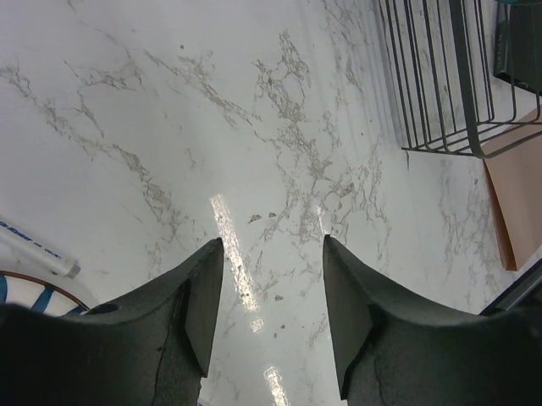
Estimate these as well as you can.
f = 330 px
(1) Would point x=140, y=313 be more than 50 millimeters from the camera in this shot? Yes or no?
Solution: Yes.
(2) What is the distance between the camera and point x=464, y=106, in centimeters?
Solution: Approximately 32.2 centimeters.
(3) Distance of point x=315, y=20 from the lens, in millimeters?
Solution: Approximately 359 millimeters.
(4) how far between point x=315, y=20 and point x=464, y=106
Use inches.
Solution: Approximately 7.1 inches.
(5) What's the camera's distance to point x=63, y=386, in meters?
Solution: Approximately 0.043 meters.
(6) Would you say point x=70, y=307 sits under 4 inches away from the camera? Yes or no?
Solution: No.
